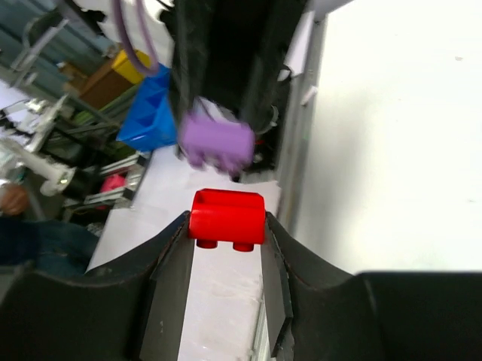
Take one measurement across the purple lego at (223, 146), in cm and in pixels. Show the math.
True size ≈ 3.5 cm
Opposite edges: (179, 137), (252, 152)
Size in the image = √((252 - 179)² + (152 - 137)²) = 75 px
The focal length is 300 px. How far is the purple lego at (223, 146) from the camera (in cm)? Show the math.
Distance = focal length × true size / size in the image = 300 × 3.5 / 75 = 14.0 cm
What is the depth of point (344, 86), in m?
0.488
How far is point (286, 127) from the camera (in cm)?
53.8
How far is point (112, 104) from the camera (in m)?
4.169
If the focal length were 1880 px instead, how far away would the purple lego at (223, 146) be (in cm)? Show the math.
Distance = focal length × true size / size in the image = 1880 × 3.5 / 75 = 87.7 cm
